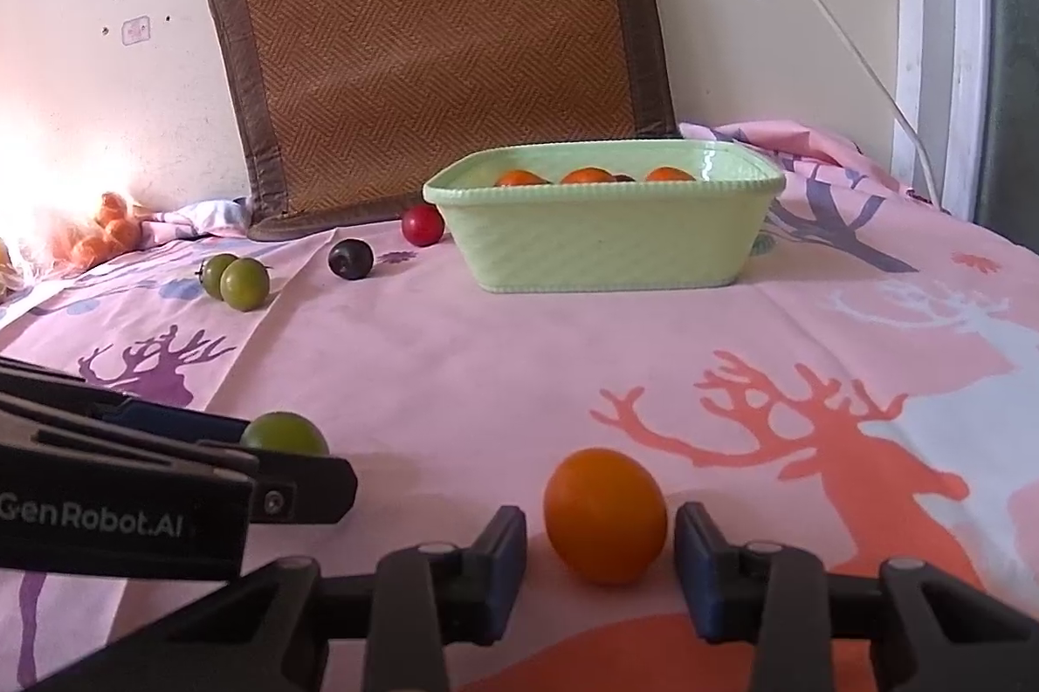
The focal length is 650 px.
Claim one: the orange at (604,507) sits left of the green fruit at (285,432). Claim two: the orange at (604,507) sits right of the green fruit at (285,432). Which claim is true, the second claim or the first claim?
The second claim.

If you rotated this photo by 180 degrees, would the dark fruit at (352,258) be the lower of the two, compared with the green fruit at (285,432)?
Yes.

If the green fruit at (285,432) were pushed to the left in the image, would it end up nearer the photo's centre?
No.

Relative to the dark fruit at (352,258), does the green fruit at (285,432) belong to the foreground or the background of the shot?
The foreground.

Which side of the dark fruit at (352,258), right or left from the camera's view, can a gripper come in from sideways with no risk of bumping the orange at (604,507)?
Left.

